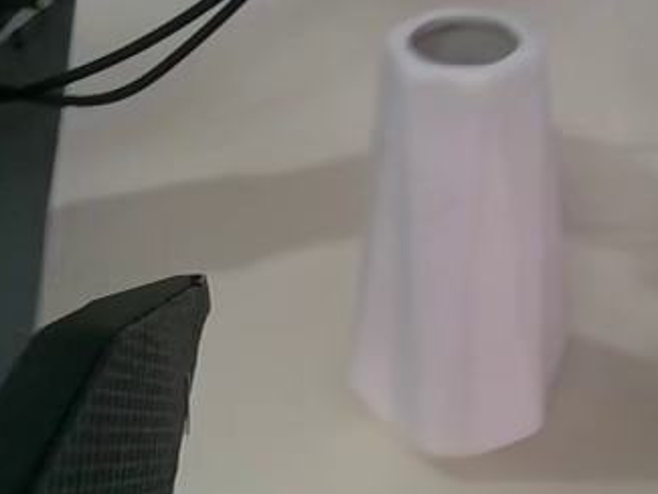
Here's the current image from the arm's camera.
| camera range to the spot at (442, 282) | 0.223 m |
| camera range to the spot at (65, 282) | 0.388 m |
| camera range to the spot at (656, 320) | 0.323 m |
| camera range to the spot at (474, 177) | 0.202 m |
| camera range to the spot at (513, 452) | 0.285 m |
| camera range to the spot at (470, 407) | 0.249 m |
